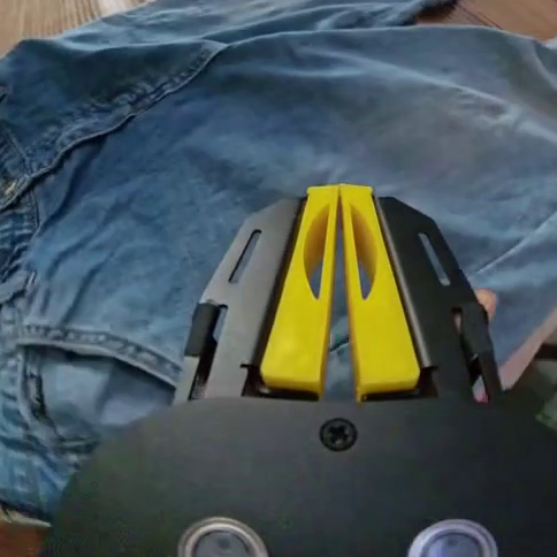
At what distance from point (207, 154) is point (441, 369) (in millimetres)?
232

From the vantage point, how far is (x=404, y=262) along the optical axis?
8.7 cm

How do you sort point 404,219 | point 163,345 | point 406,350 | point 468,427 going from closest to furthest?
point 468,427 < point 406,350 < point 404,219 < point 163,345

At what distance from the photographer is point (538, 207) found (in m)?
0.234

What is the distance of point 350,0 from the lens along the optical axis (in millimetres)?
298

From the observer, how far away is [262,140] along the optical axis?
24.6 centimetres

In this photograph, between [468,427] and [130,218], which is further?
[130,218]

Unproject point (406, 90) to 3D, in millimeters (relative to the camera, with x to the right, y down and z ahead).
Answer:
(120, -176, 256)

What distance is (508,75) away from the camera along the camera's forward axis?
26.6 cm

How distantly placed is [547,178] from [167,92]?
1.277ft

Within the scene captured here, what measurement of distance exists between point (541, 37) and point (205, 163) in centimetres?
55.9

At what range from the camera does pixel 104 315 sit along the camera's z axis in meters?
0.207

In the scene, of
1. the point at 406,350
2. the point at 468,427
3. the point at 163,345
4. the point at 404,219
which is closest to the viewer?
the point at 468,427

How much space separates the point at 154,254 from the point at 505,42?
1.465 ft

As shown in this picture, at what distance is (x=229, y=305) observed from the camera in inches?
3.38

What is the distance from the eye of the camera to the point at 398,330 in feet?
0.245

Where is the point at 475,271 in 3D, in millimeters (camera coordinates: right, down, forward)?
(150, 1, 223)

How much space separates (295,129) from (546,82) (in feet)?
1.096

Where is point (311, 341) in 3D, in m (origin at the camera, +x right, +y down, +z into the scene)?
(0.007, 0.015, 0.077)

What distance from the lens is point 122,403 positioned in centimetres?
19.3

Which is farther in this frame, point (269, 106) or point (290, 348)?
point (269, 106)

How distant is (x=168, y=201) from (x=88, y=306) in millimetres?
95

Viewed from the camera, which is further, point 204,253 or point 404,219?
point 204,253
